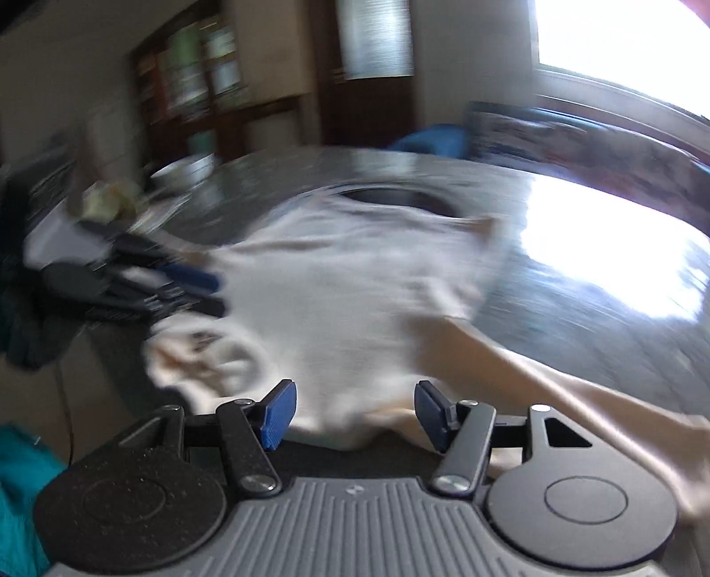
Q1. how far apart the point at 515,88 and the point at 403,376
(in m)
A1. 2.036 m.

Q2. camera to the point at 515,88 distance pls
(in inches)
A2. 57.1 in.

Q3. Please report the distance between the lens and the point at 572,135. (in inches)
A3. 50.5 in.

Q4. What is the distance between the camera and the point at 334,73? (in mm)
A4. 2138 mm.

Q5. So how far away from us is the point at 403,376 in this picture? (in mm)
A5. 211 mm.

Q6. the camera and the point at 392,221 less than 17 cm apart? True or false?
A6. False.

